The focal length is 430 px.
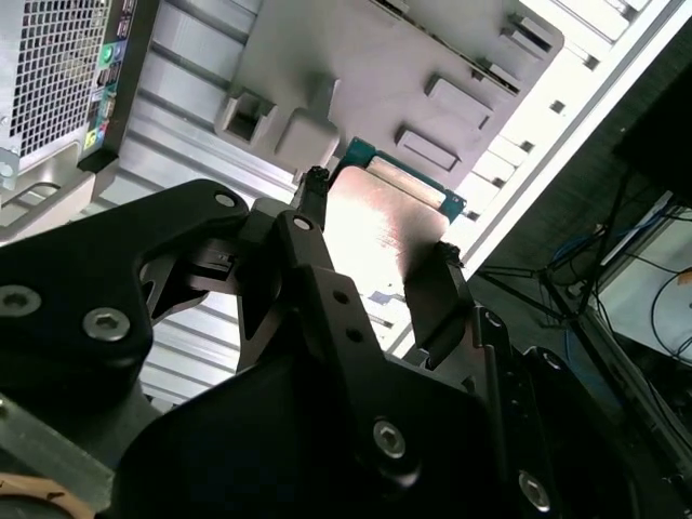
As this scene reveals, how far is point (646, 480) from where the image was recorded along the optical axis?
0.278ft

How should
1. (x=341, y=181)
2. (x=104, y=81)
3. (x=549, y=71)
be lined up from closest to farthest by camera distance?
(x=341, y=181), (x=104, y=81), (x=549, y=71)

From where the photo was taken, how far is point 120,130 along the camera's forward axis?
35.8cm

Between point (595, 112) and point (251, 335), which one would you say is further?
point (595, 112)

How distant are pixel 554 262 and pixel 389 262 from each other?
4.323 ft

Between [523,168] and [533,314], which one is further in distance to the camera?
[533,314]

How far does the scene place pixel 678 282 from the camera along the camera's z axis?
4.304ft

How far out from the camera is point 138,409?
0.06 metres

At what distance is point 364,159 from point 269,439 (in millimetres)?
94

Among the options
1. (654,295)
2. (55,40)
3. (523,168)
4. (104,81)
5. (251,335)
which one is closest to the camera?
(251,335)

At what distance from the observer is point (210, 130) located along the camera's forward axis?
37.7cm

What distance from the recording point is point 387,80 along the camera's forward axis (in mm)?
347

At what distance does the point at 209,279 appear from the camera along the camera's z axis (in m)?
0.10

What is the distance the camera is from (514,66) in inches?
13.37

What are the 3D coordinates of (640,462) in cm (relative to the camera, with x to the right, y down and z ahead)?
(6.2, 4.3, 8.9)

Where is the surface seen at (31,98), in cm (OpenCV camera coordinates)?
(-17.6, -8.9, 23.9)

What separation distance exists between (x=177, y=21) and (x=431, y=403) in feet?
1.18

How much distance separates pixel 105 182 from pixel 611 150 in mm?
1320

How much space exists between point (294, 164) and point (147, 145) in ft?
0.70

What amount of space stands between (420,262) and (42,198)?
0.28 m

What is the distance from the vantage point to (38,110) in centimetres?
25.3

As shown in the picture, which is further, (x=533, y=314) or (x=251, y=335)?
(x=533, y=314)

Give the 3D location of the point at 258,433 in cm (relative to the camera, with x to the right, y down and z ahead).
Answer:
(-1.2, 2.6, 6.2)
